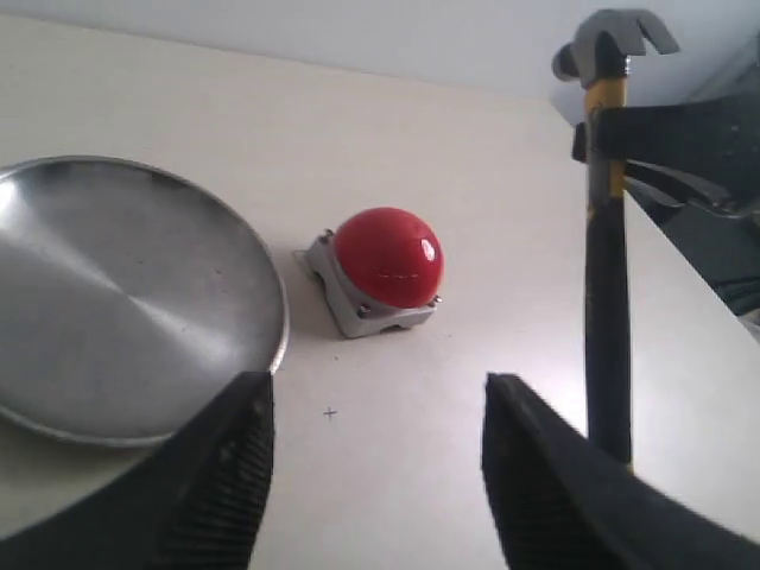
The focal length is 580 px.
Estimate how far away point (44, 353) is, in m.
0.31
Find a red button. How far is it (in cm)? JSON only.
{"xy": [388, 254], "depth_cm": 41.4}
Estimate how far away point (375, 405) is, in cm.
40.6
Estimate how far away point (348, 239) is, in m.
0.42
